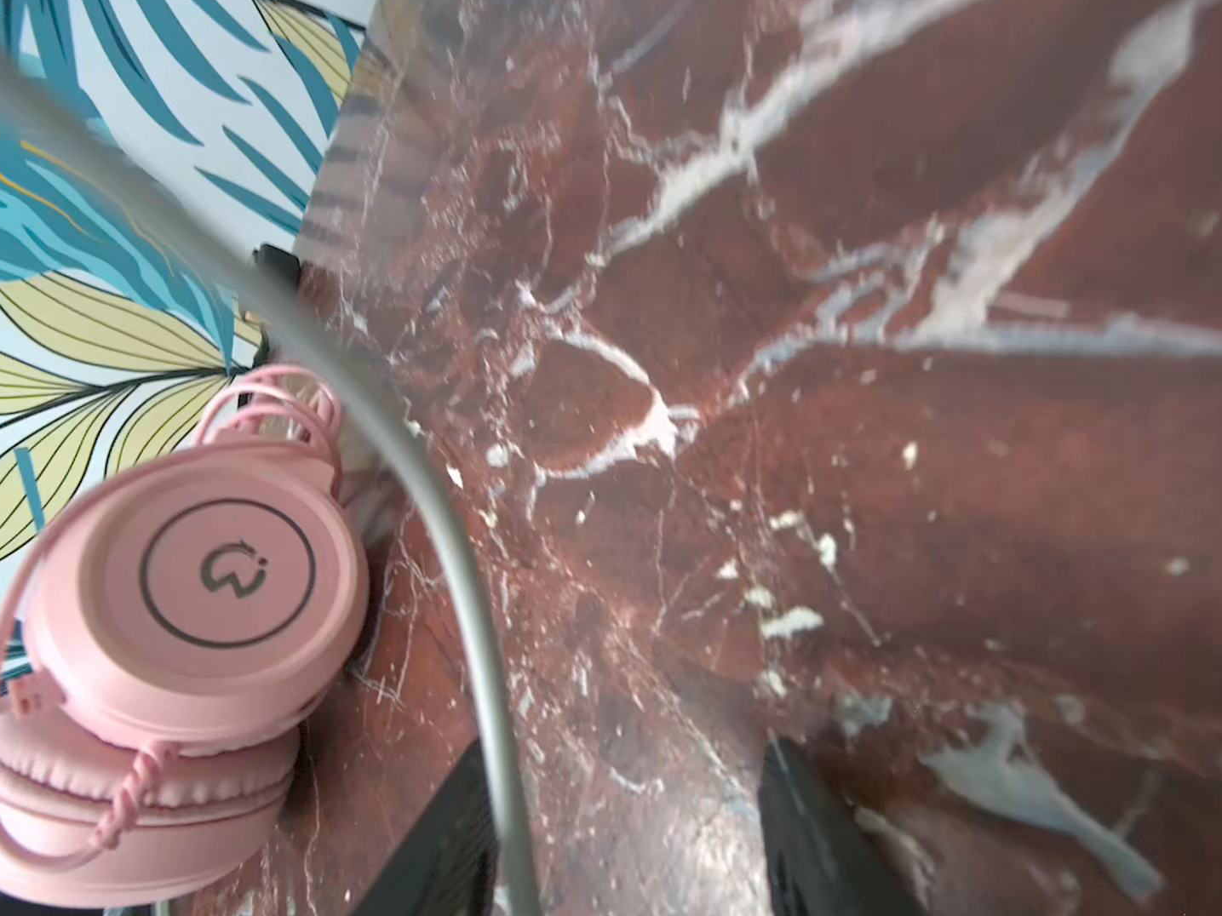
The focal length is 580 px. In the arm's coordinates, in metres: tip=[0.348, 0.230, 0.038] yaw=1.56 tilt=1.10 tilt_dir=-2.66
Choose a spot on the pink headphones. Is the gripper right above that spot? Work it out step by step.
Pink headphones: pixel (189, 590)
Going straight down, the gripper lands at: (711, 757)
Error right in the image ~ -0.165 m
Error up in the image ~ 0.044 m
Image right, in the arm's axes = (cos(yaw), sin(yaw)) = (cos(1.56), sin(1.56)) = (0.011, 1.000)
Image up, in the arm's axes = (-sin(yaw), cos(yaw)) = (-1.000, 0.011)
Move = error right * image right + error up * image up = -0.165 * (0.011, 1.000) + 0.044 * (-1.000, 0.011) = (-0.046, -0.165) m
Goal = tip + move = (0.348, 0.230) + (-0.046, -0.165) = (0.302, 0.065) m
Length of the move = sqrt((-0.046)**2 + (-0.165)**2) = 0.171 m
Lined up (within 0.02 m)? 0.171 >= 0.02, so no
